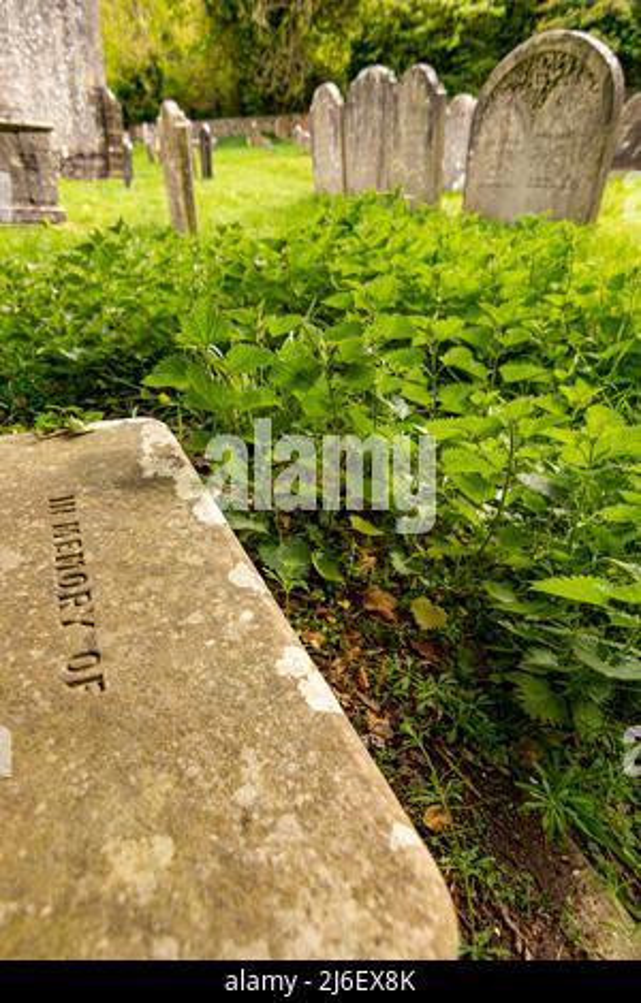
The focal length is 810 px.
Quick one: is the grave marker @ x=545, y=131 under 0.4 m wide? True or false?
false
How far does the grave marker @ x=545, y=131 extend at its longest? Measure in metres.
1.12
